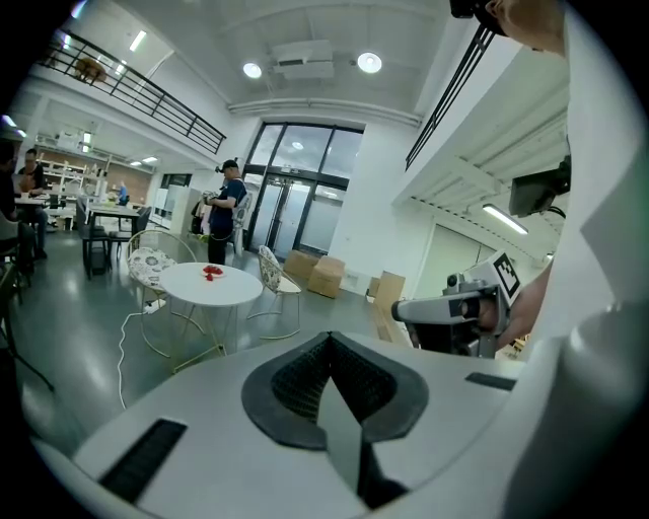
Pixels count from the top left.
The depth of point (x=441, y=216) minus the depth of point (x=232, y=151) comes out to -2.1 feet.
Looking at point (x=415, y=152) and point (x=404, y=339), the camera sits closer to point (x=404, y=339).
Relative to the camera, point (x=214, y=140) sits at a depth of 11.9 feet.
